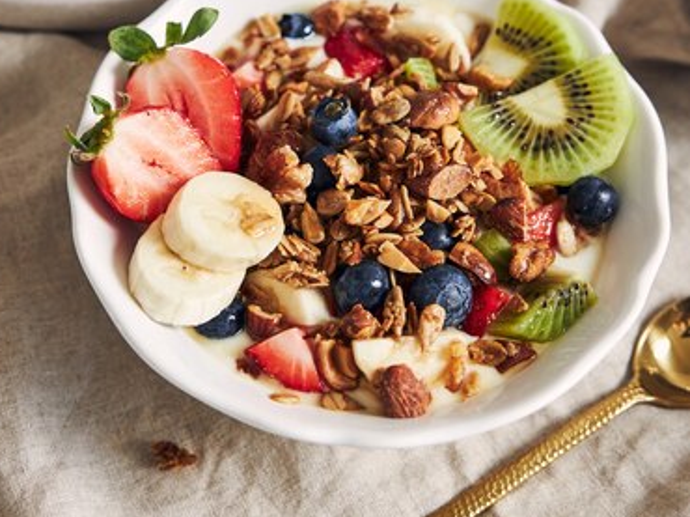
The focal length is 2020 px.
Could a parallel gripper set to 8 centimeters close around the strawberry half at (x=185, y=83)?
Yes.
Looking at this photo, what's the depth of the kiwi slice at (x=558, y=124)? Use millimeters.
About 527 millimeters.
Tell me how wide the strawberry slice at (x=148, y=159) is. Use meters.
About 0.03 meters.
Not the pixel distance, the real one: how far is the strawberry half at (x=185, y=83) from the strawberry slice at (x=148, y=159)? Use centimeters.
About 2 centimeters.
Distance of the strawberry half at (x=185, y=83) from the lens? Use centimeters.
About 52 centimeters.
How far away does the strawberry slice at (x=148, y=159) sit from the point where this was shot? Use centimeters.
About 51 centimeters.
